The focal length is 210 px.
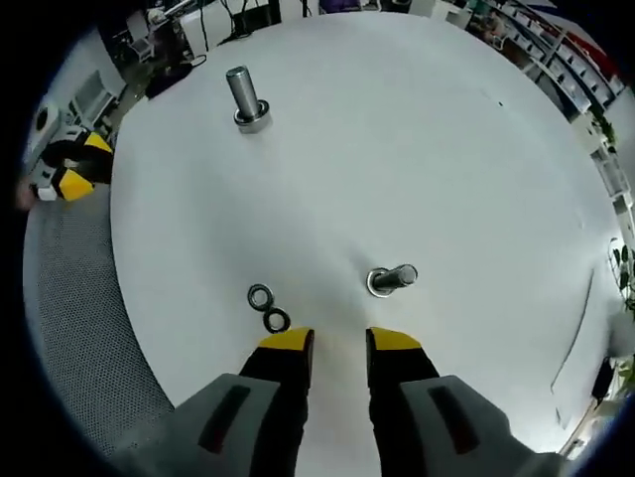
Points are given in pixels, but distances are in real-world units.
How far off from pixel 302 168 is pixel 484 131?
233mm

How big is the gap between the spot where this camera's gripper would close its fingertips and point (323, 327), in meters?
0.018

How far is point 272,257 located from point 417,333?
0.117 m

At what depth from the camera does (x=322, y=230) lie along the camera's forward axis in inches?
5.94

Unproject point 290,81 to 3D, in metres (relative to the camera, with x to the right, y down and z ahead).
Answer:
(-0.051, -0.191, 0.203)

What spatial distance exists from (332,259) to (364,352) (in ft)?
0.225

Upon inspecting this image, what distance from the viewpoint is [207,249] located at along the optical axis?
5.77 inches

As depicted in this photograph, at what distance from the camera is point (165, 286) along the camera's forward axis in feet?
0.450

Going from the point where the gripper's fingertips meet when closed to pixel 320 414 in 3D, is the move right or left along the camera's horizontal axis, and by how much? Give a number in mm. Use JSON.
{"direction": "left", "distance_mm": 19}

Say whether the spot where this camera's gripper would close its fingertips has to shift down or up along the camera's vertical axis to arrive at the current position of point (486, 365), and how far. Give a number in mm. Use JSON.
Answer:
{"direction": "down", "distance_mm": 54}

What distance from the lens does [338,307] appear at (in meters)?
0.136

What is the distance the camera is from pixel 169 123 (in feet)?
0.636

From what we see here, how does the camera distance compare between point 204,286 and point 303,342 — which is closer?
point 303,342

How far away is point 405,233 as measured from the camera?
15.0 cm

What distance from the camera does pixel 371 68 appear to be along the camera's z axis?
215mm

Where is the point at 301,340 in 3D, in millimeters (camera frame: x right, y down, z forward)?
(-15, 51, 94)

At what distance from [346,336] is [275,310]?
0.052 meters

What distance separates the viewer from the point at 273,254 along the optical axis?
0.146 metres

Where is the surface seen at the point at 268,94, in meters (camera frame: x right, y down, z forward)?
(-0.074, -0.166, 0.196)

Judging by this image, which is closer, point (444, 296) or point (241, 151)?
point (444, 296)

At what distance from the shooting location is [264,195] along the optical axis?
0.521ft

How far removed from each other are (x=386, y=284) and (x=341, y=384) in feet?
0.264

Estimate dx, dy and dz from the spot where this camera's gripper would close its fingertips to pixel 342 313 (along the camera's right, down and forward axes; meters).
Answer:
(-0.004, -0.004, 0.007)

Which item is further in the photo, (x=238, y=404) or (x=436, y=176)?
(x=436, y=176)

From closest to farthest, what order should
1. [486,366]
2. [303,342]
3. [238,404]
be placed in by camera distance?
[238,404] < [303,342] < [486,366]

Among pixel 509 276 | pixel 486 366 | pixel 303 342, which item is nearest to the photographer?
pixel 303 342

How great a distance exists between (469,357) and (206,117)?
1.188 feet
